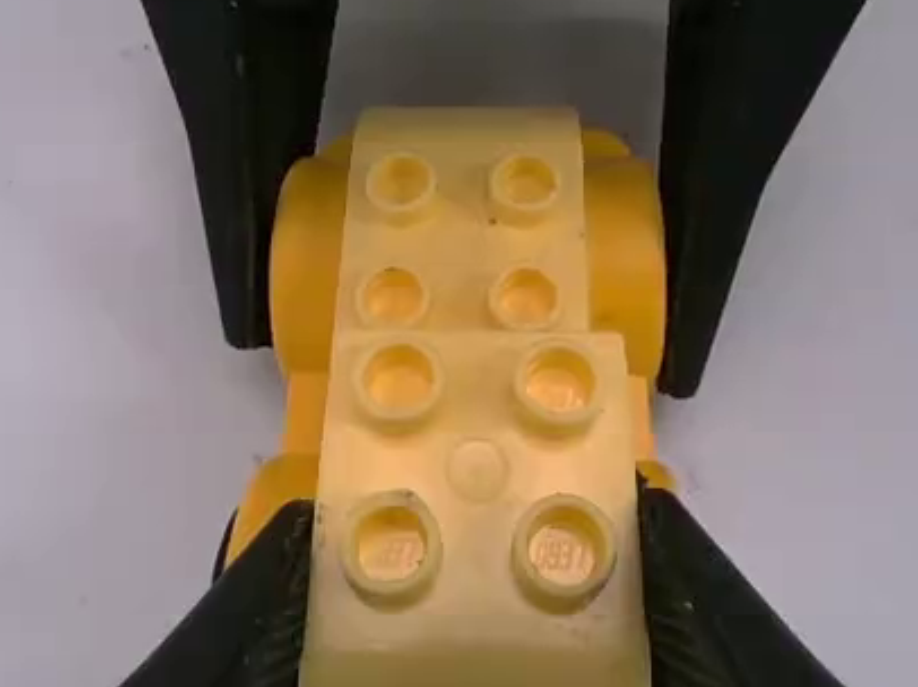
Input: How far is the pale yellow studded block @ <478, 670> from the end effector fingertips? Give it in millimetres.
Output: 15 mm.
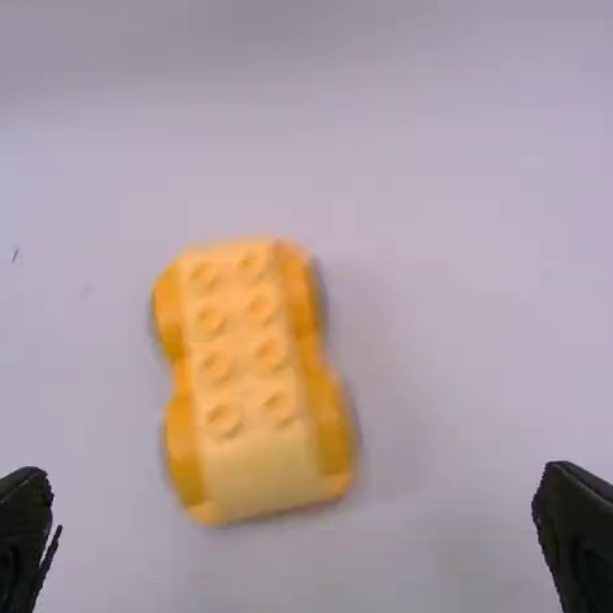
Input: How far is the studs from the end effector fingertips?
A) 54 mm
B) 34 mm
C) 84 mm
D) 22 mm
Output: A)
